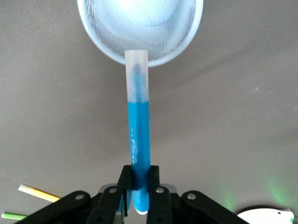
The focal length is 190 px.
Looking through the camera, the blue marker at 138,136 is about 13.9 centimeters away.
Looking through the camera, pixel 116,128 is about 36.2 centimeters away.
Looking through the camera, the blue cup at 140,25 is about 22.6 centimeters away.
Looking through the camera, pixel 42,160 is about 44.5 centimeters away.
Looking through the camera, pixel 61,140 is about 39.5 centimeters away.
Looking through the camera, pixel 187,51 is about 25.5 centimeters away.
